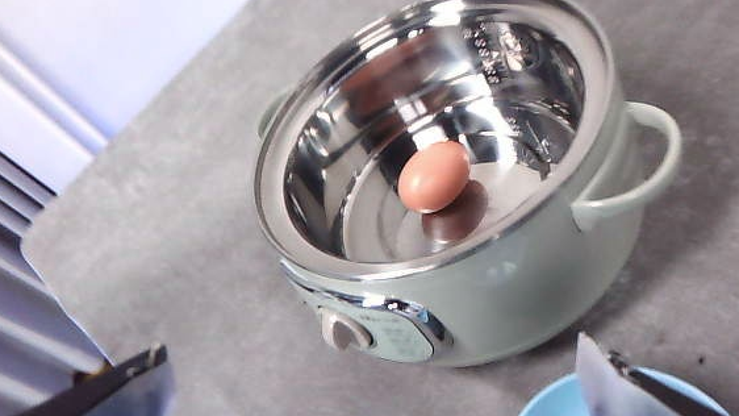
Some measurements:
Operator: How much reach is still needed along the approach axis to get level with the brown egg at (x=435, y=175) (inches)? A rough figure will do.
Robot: Around 11in forward.
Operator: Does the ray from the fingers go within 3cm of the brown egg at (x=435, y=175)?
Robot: no
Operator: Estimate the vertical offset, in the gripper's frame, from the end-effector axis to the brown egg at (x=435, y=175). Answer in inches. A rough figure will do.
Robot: Shift 1in down.
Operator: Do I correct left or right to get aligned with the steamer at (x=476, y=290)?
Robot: Easy: right.
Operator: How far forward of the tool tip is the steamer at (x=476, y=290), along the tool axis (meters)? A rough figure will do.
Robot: Looks like 0.16m.
